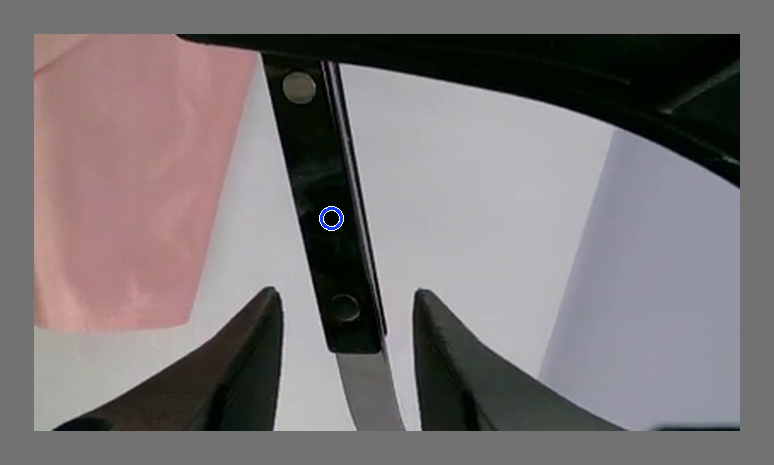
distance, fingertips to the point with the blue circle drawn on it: 28 mm
